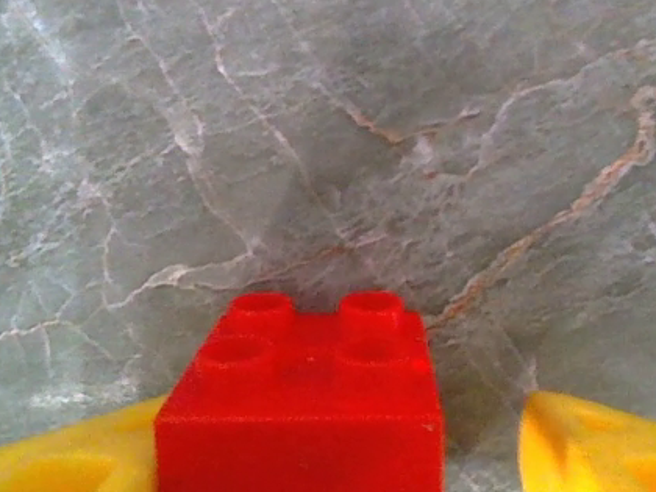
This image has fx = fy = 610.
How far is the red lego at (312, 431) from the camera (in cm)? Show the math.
Real size: about 3.1 cm
Edge pixels: (155, 431), (442, 431)
Size in the image = 442 - 155 = 287 px
Depth = focal length * real size / size in the image = 610 * 3.1 / 287 = 6.6 cm
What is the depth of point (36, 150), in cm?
9.2
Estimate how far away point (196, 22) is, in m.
0.088
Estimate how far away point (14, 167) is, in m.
0.092
